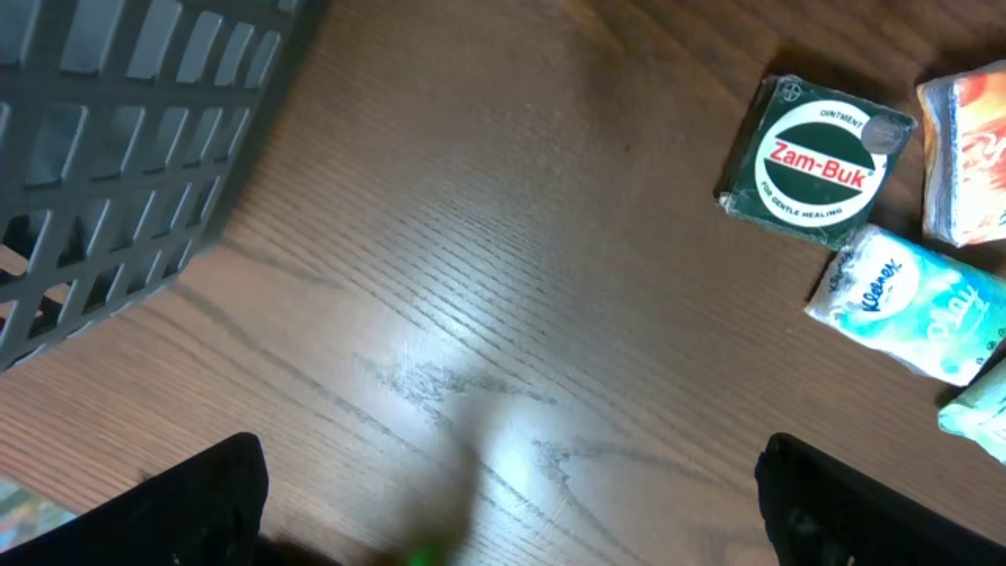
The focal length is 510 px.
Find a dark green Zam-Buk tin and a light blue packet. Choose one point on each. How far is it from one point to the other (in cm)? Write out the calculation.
Dark green Zam-Buk tin: pixel (822, 140), depth: about 22.6 cm
Light blue packet: pixel (909, 301), depth: about 23.3 cm
Gap in the image plane: about 8.4 cm
Depth gap = 23.3 - 22.6 = 0.7 cm
Distance = sqrt(gap in the image plane^2 + depth gap^2) = sqrt(8.4^2 + 0.7^2) = 8.4 cm
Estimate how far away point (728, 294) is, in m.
0.273
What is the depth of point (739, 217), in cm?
26.2
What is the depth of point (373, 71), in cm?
26.8
